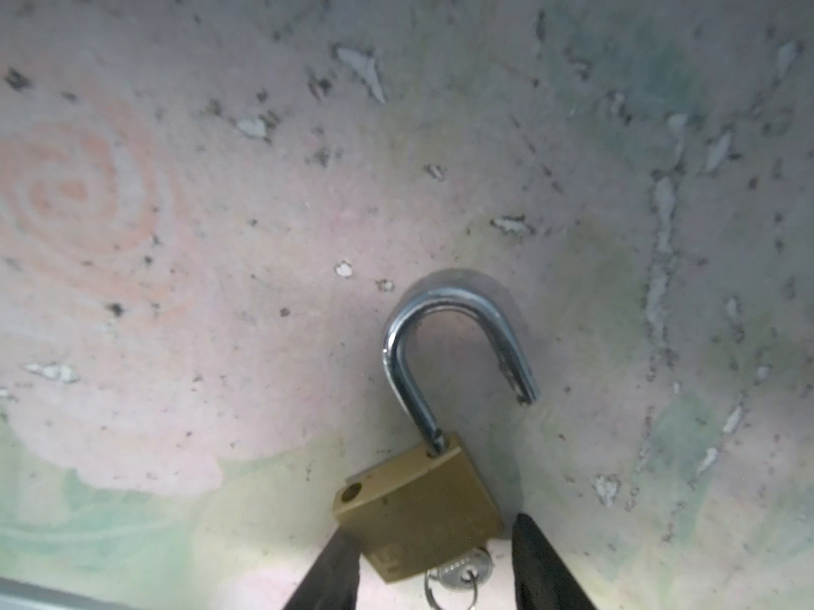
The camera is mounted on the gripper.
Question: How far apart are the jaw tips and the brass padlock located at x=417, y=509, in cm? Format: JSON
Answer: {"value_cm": 1.8}

